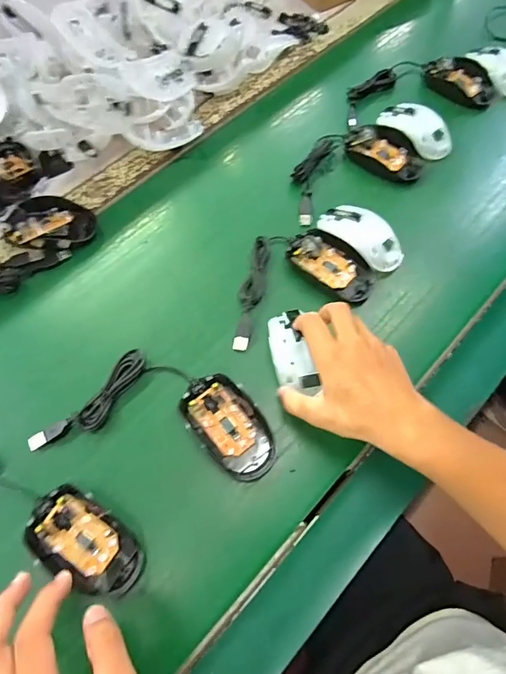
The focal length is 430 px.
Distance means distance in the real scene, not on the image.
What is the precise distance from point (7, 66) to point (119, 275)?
0.339 metres

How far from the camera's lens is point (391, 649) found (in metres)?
0.464

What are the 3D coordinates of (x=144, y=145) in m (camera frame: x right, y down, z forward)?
(-0.136, -0.239, 0.539)

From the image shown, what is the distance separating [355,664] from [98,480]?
14.49 inches

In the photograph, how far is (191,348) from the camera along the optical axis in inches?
17.86

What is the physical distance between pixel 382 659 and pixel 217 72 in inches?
29.37

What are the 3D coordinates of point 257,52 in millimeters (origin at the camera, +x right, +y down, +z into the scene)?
(7, -408, 622)

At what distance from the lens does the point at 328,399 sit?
0.357 meters

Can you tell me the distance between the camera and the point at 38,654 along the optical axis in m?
0.249

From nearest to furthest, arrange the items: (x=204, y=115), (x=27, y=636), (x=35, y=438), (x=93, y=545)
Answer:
(x=27, y=636), (x=93, y=545), (x=35, y=438), (x=204, y=115)

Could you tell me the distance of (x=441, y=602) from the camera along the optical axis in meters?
0.506

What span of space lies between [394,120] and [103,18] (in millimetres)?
438

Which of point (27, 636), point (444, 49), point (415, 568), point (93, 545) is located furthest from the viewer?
point (444, 49)

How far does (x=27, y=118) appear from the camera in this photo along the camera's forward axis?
0.540 m

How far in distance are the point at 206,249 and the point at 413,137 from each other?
0.304 meters

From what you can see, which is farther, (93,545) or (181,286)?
(181,286)

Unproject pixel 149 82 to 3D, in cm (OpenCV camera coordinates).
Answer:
(-13.2, -32.7, 55.5)

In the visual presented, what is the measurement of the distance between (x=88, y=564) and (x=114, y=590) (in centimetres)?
3.0

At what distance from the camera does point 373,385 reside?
0.345 meters

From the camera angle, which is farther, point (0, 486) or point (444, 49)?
point (444, 49)

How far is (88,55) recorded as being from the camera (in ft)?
1.804

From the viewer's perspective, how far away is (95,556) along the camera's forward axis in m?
0.358

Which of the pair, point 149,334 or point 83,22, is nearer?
point 149,334
